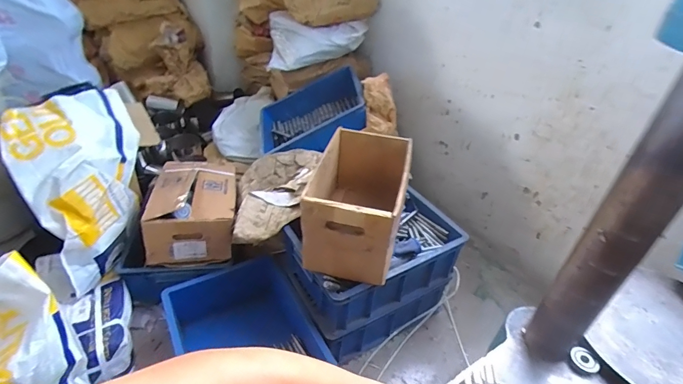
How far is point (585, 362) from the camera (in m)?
0.538
